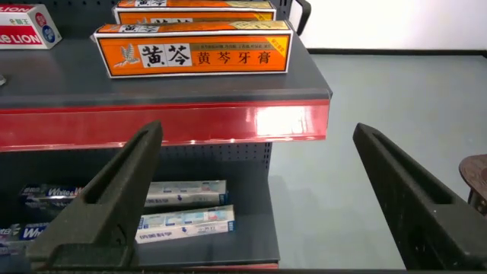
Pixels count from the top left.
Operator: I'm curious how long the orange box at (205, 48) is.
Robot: 19.4 centimeters
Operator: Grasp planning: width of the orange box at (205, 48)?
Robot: 5.2 centimeters
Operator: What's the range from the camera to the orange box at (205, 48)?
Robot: 25.7 centimeters
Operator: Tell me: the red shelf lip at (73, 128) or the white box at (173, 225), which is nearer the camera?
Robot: The red shelf lip
